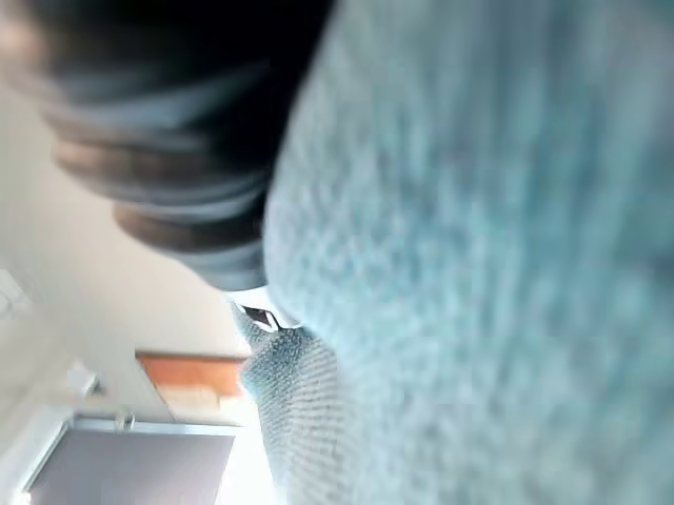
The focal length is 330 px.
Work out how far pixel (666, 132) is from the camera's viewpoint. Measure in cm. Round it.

That's 4 cm.

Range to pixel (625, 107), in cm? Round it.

5 cm or so.

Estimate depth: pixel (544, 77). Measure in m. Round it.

Around 0.05 m.

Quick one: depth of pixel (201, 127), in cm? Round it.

Somewhere near 5 cm.

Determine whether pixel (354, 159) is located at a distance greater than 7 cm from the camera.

Nope.

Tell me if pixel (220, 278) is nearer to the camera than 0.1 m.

Yep.

